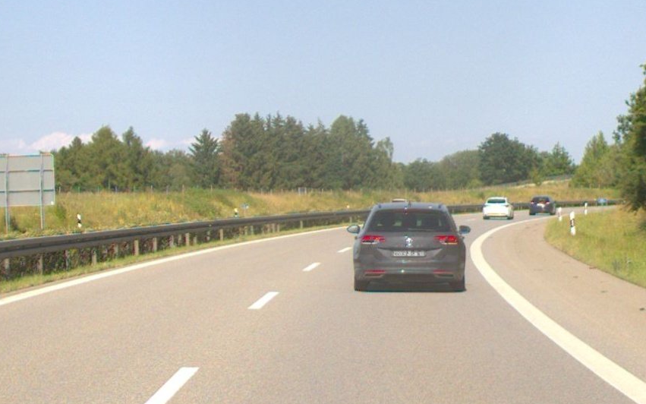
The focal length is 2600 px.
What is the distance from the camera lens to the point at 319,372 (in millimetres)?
22067

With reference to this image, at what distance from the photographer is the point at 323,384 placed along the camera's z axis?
67.1 feet

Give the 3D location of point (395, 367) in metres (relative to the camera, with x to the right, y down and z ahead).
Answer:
(0.63, 1.44, 22.66)

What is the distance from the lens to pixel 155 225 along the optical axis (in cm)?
6206

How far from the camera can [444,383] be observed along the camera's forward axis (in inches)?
828

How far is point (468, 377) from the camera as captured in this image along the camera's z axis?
71.0 ft

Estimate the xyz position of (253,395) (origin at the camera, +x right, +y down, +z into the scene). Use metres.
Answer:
(-0.52, 1.43, 19.40)

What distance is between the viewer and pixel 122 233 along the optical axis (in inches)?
2213

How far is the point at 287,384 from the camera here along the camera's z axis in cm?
2042

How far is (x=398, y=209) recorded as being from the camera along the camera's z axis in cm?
3949

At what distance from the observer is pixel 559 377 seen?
21.7 metres
